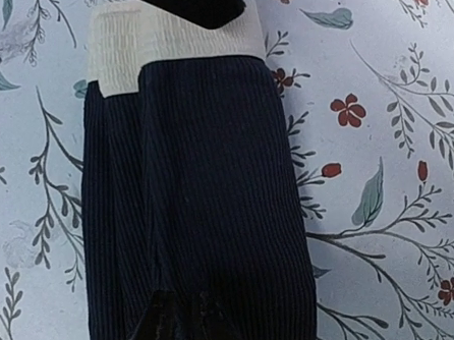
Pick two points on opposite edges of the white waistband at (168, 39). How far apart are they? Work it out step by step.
Actual span ≈ 7.4 cm
Opposite edges: (88, 53), (260, 24)
Span in the image = √((260 − 88)² + (53 − 24)²) = 174 px
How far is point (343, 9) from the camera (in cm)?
16.0
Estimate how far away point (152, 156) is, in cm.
12.3
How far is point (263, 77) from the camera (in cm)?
13.2
